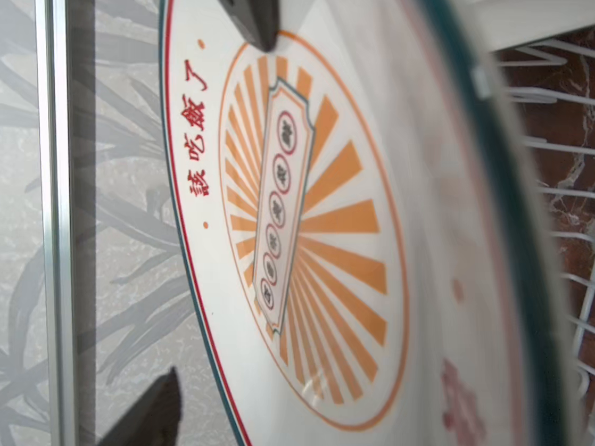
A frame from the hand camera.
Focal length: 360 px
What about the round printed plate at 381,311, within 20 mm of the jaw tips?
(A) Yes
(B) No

B

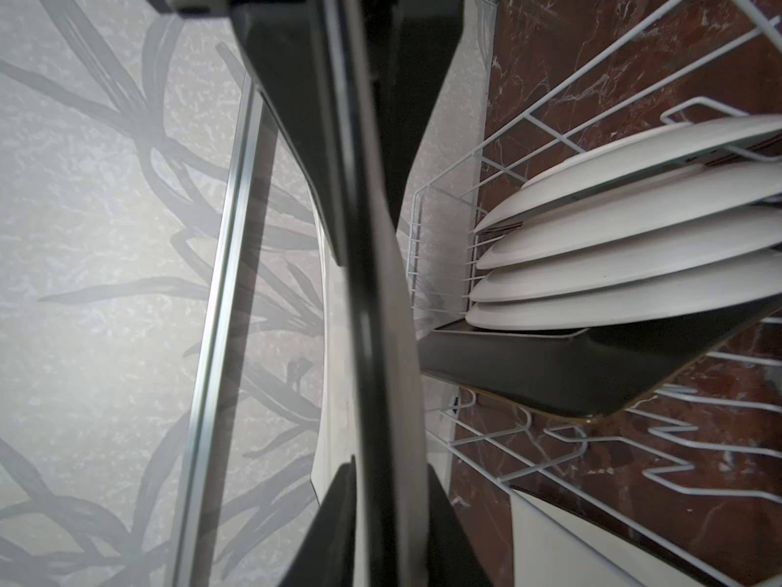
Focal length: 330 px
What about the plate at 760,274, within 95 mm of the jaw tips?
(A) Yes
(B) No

B

